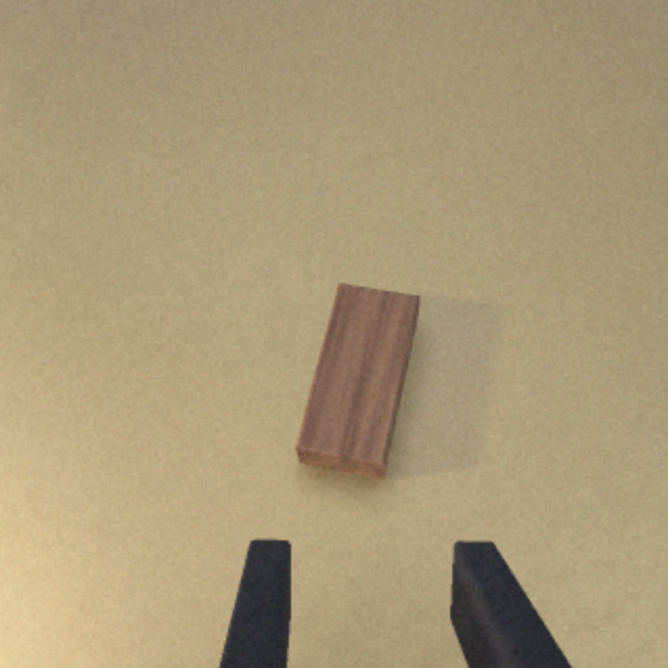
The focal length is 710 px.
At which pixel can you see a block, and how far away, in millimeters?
[359,382], 241 millimeters

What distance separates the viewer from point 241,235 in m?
0.296

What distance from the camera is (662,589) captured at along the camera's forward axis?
219 millimetres

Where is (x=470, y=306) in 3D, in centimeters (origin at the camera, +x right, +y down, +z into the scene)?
(5.2, -1.0, 27.3)

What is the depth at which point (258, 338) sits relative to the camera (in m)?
0.272

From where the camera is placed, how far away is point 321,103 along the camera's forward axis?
32.8cm

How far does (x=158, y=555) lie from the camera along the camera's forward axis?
233 millimetres

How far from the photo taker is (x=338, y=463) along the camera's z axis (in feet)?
0.775

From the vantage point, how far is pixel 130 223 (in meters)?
0.302

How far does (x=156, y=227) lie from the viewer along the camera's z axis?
300mm
